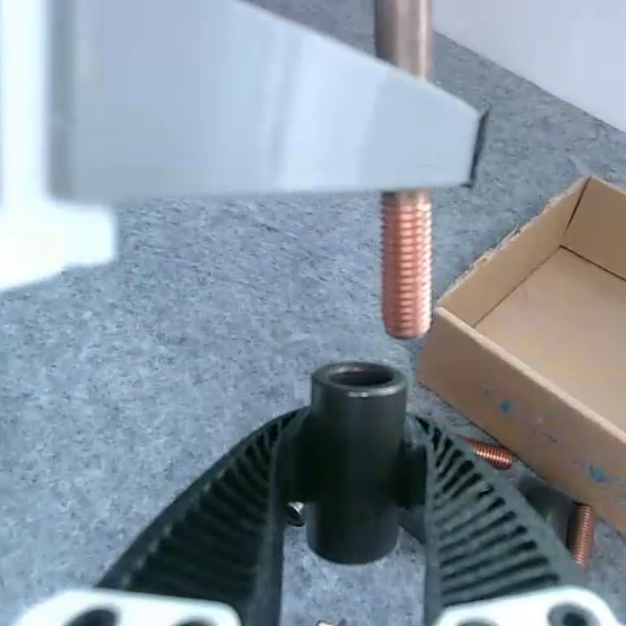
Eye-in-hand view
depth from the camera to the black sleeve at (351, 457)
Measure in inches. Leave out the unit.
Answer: 4.3
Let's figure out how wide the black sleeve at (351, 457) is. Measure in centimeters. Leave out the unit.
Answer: 1.8
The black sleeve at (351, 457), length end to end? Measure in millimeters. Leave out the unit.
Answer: 39
